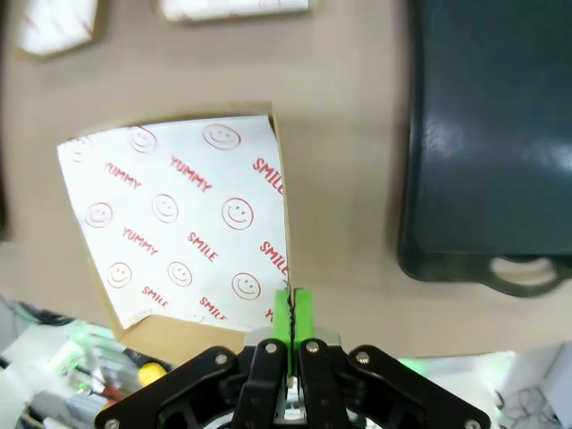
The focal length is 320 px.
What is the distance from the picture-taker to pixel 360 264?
0.947 ft

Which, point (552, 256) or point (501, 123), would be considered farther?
point (552, 256)

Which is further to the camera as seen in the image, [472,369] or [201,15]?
[472,369]

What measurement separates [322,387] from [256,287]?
3.52 inches

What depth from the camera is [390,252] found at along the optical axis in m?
0.282

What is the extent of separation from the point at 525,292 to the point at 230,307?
265mm

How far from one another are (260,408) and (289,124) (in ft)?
0.738

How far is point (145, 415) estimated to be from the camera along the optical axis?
2.72 inches

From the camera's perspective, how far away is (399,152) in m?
0.254

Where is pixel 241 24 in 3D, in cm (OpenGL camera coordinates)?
(-4.1, 16.5, -23.5)

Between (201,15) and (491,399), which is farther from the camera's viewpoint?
(491,399)

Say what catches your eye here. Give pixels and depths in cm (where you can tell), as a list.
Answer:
- worktop (349, 134): 25.5 cm
- paper-lined box (180, 224)

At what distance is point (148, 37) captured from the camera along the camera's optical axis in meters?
0.245

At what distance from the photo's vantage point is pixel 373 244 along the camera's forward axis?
0.924 ft

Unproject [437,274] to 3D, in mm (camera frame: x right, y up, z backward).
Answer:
(126, -45, -255)

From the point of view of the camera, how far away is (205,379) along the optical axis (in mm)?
86

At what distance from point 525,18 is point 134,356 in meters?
0.750

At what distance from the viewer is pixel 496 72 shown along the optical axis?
21.7 cm
